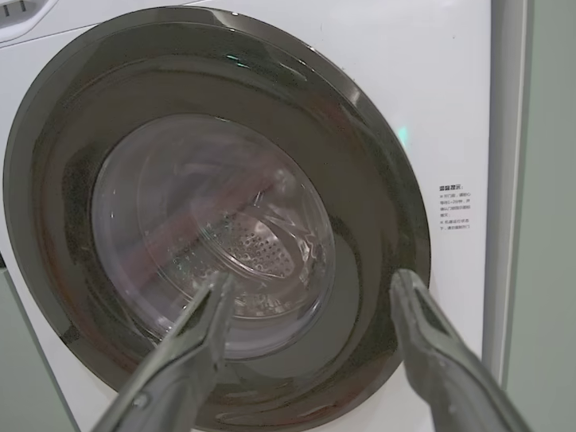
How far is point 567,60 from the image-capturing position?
0.350 meters

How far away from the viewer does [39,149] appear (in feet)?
1.447

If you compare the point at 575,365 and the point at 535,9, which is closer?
the point at 535,9

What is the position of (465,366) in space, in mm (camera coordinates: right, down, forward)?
(33, 28, 69)

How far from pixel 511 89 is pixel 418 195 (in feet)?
0.440

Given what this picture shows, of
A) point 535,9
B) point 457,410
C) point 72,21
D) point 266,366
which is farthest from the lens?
point 266,366

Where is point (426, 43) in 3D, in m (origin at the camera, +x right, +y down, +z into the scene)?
(0.123, -0.154, 0.355)

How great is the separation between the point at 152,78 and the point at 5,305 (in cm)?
44.0

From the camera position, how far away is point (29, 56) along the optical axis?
0.442 meters

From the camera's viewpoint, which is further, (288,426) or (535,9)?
(288,426)

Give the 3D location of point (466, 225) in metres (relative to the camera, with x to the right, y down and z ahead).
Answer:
(0.181, 0.010, 0.389)

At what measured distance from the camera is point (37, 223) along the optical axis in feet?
1.568

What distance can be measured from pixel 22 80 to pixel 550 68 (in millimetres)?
541

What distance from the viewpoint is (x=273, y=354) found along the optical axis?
478 mm

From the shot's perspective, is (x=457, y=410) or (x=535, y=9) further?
(x=535, y=9)

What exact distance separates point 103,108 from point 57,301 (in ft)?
0.853

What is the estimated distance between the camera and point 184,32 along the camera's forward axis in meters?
0.364

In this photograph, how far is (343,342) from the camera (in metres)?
0.434

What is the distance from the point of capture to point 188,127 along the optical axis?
429 mm

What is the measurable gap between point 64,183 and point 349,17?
13.98 inches

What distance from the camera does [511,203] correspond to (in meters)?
0.397

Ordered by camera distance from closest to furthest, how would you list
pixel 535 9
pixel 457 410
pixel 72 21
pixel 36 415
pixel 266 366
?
pixel 457 410, pixel 535 9, pixel 72 21, pixel 266 366, pixel 36 415

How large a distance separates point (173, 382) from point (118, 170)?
0.439 metres
